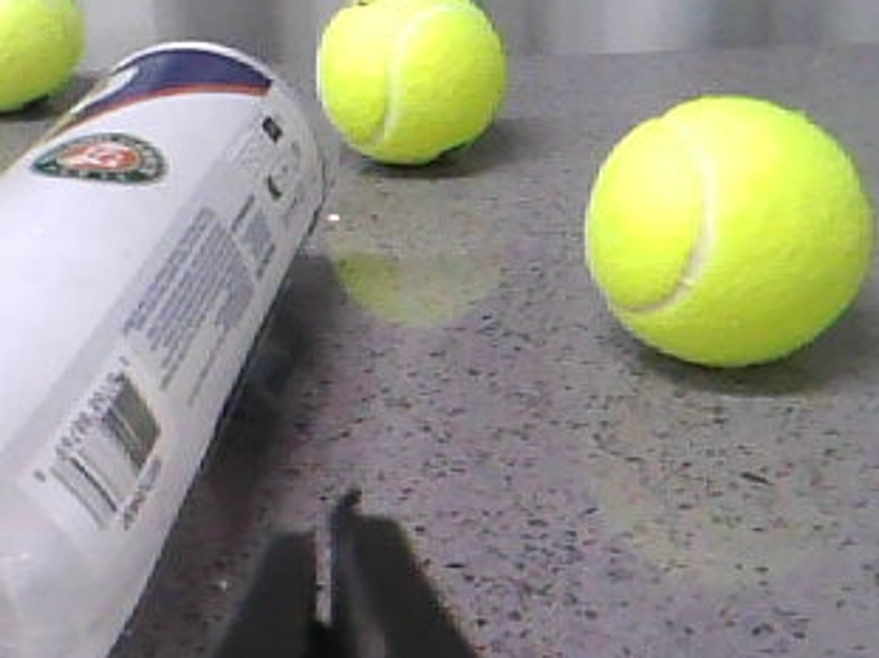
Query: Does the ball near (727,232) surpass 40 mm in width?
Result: Yes
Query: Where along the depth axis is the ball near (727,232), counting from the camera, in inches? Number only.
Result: 12.5
